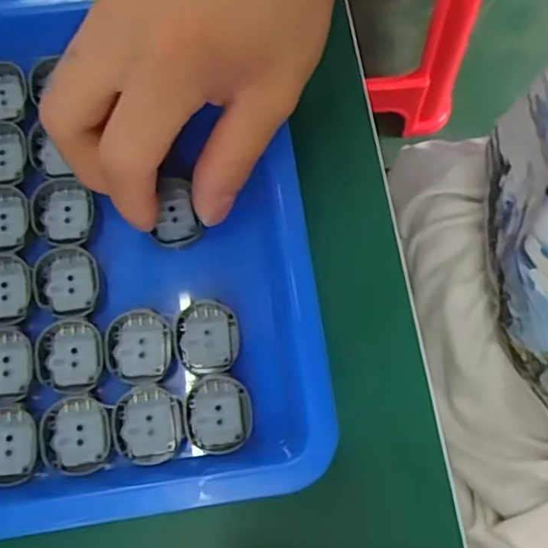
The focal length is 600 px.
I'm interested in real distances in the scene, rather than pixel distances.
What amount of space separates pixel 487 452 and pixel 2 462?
0.247m

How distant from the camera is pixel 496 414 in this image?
1.090ft

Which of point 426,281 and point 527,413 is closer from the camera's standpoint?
point 527,413

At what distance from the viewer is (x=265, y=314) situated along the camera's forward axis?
0.795 ft

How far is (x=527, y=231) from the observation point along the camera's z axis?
10.82 inches

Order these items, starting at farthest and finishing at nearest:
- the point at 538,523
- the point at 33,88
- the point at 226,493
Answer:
the point at 538,523
the point at 33,88
the point at 226,493

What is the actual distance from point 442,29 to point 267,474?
78.9 centimetres

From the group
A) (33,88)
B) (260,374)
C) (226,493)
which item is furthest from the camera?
(33,88)

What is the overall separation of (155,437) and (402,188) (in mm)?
242

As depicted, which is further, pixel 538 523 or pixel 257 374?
pixel 538 523

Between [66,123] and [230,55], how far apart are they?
63 millimetres

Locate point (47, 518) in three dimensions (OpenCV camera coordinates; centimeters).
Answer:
(-7.7, 8.3, 20.7)

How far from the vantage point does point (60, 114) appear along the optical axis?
0.690ft

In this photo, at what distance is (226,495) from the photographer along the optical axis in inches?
8.25

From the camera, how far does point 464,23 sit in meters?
0.844

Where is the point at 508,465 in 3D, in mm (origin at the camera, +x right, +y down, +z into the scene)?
(128, 104, 329)

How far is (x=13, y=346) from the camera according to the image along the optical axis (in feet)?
0.778

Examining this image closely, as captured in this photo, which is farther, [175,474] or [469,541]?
[469,541]

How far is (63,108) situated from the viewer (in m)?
0.209

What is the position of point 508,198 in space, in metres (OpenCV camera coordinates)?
(0.118, -0.038, 0.302)

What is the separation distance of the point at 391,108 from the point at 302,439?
842mm

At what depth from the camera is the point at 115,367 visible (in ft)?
0.777

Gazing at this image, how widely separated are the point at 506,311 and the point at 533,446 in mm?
82
